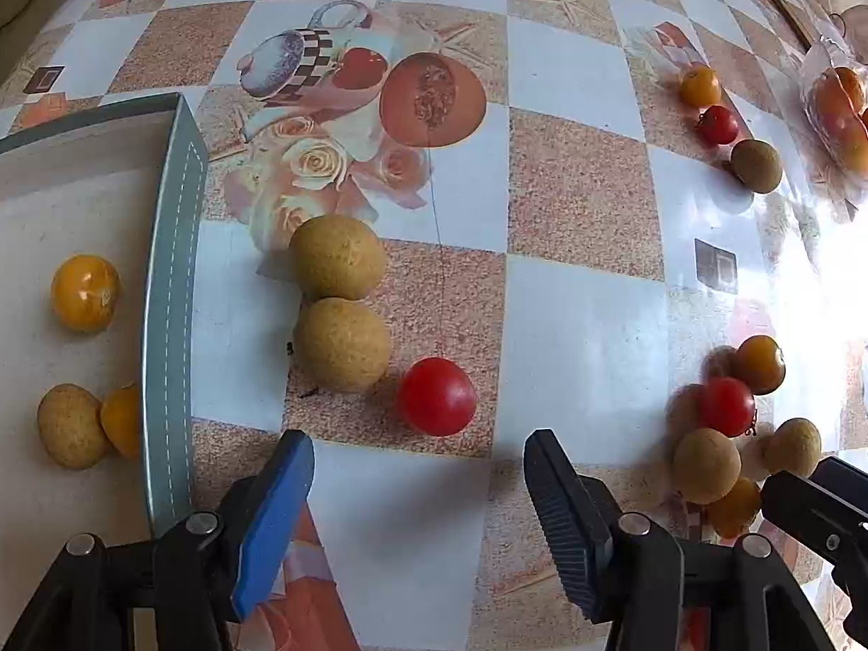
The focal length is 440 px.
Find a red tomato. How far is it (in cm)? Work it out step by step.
Pixel: (435, 392)
Edge pixels: (407, 373), (469, 423)
Apparent span = √((469 - 407)² + (423 - 373)²) = 80 px
Actual span ≈ 2.1 cm
Distance from the camera = focal length × actual span / apparent span = 440 × 2.1 / 80 = 11.6 cm
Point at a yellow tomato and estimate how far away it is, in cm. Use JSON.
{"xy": [85, 284], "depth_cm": 10.5}
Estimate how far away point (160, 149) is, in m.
0.132
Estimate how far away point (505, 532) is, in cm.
12.1
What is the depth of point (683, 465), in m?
0.119
